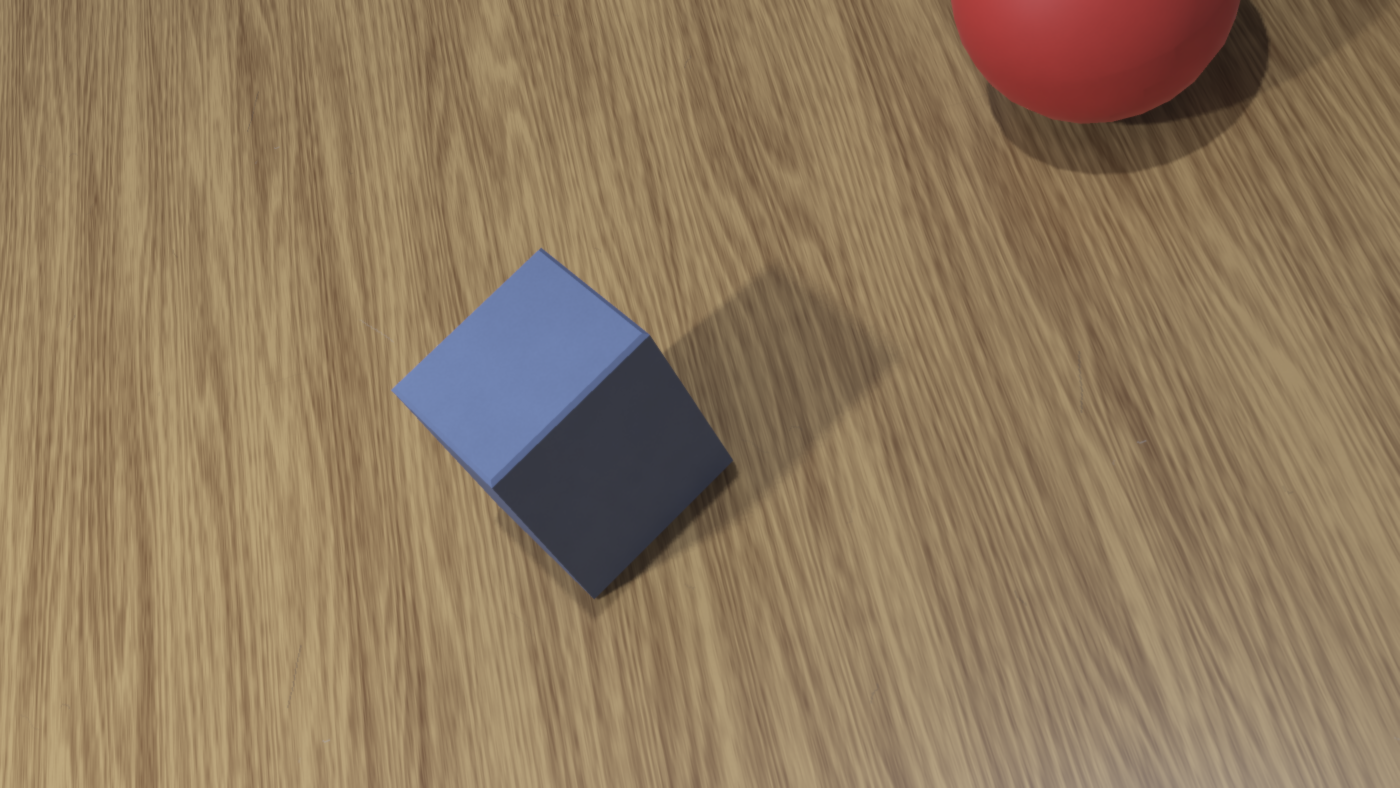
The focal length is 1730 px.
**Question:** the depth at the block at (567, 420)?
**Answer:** 17.8 in

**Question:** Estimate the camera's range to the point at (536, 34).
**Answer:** 25.2 in

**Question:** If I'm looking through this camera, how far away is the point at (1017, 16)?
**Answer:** 19.0 in

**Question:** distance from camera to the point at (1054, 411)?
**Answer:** 19.1 in

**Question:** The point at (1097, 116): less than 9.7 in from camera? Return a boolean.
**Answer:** false

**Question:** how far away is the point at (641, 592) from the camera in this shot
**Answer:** 19.7 in

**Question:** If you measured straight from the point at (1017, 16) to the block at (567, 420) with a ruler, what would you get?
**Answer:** 6.7 in

